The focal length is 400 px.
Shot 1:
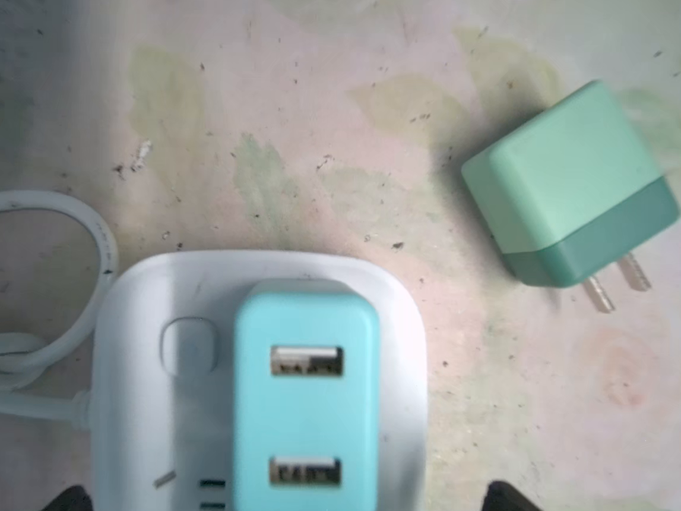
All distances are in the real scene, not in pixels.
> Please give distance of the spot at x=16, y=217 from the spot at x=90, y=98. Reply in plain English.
Just about 1.8 in.
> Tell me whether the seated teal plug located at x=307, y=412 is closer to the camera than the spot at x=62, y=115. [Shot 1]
yes
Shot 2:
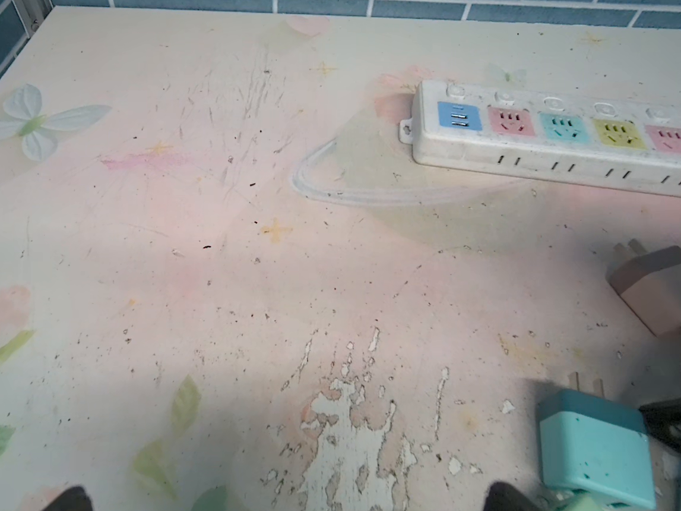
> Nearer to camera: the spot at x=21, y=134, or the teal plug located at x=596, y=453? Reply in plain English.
The nearer one is the teal plug located at x=596, y=453.
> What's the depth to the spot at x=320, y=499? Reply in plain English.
It's roughly 7.9 in from the lens.
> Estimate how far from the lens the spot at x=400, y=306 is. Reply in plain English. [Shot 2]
The depth is 10.7 in.
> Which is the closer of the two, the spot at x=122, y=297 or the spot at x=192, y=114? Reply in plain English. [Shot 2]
Should be the spot at x=122, y=297.
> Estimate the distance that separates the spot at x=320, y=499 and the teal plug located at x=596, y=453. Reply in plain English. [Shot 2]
Around 5.3 in, point to point.
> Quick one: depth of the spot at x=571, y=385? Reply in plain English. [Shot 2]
9.9 in, roughly.
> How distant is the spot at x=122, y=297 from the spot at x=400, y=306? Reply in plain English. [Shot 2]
Close to 7.3 in.
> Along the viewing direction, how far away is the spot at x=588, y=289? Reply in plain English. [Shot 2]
It's about 11.8 in away.
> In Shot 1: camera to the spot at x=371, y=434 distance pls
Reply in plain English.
Close to 2.7 in.
